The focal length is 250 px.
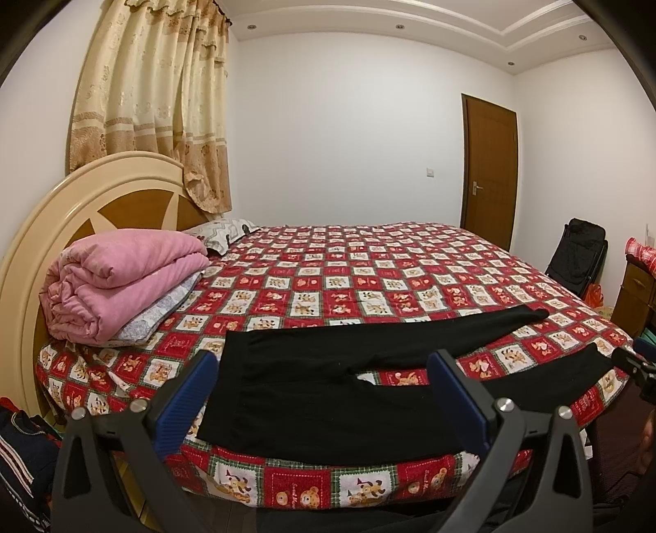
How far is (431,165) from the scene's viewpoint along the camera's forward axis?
2.303 m

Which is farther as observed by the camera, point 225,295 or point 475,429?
point 225,295

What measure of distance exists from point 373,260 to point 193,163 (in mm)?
1334

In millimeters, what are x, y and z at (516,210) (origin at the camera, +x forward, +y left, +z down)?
(2411, -2523, -887)

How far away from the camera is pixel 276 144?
86.50 inches

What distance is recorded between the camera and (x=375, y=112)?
82.18 inches

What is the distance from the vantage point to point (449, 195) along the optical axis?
2429 mm

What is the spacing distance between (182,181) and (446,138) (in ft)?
8.443

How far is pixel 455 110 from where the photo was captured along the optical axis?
202.3cm

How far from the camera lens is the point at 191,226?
4.592ft

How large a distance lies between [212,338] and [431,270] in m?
0.782

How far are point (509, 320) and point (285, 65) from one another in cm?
280.0

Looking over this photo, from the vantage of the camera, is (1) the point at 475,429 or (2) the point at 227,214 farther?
(2) the point at 227,214

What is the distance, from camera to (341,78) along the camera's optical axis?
1.935 meters

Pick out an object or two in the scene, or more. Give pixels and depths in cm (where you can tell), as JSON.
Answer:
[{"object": "pillow", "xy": [221, 233], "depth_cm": 115.4}, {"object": "red checkered bear-print cover", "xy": [369, 279], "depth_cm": 83.4}, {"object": "headboard", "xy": [82, 205]}, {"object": "folded pink quilt", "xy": [122, 282], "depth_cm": 44.4}]

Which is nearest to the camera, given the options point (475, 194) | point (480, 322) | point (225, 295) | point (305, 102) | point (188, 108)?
point (480, 322)

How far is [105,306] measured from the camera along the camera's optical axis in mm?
389

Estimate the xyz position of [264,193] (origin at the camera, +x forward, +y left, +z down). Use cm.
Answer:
(238.6, 56.3, -87.3)
